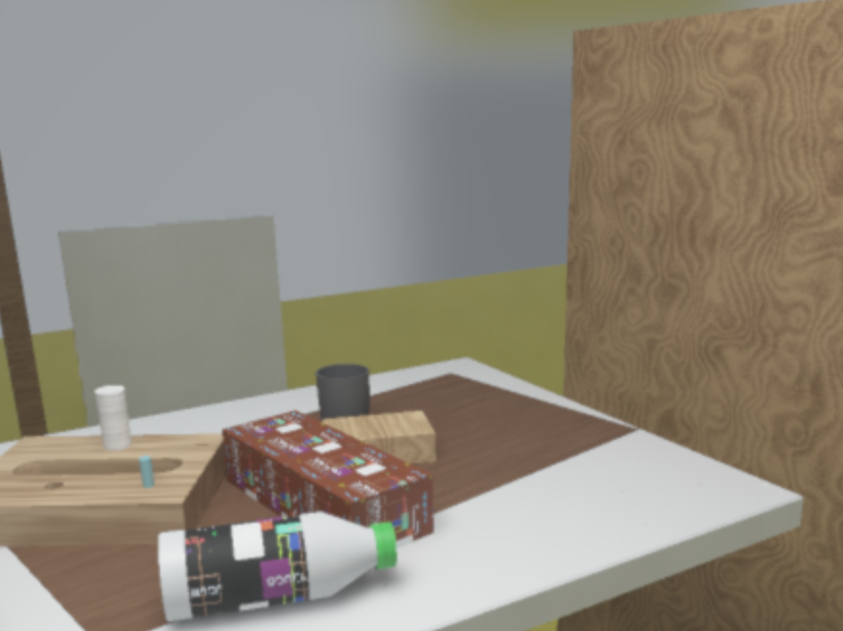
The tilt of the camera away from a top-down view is 77°.
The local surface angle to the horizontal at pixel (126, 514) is 88°.
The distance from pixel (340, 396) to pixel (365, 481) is 21.4 cm.
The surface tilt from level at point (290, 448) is 0°.
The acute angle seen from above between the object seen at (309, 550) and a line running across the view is 14°.
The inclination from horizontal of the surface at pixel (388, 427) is 1°.
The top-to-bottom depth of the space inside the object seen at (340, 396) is 6.2 cm.
